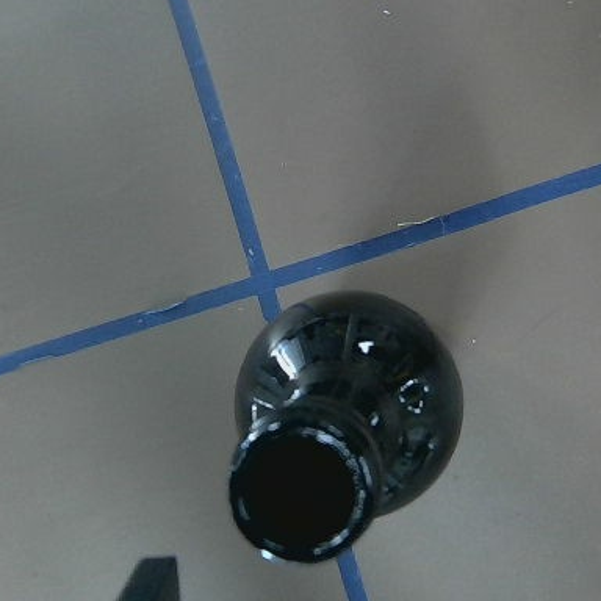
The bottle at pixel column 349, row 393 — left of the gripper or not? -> Yes
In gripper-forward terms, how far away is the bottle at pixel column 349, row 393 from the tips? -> Looks like 0.041m.
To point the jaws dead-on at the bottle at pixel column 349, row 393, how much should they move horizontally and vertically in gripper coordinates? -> Go 0.010m to the left and 0.030m up.
